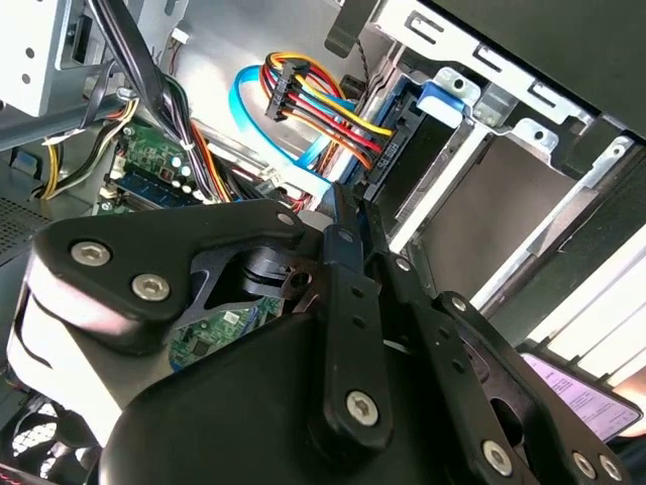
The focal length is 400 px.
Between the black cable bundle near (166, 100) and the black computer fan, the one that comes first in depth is the black cable bundle.
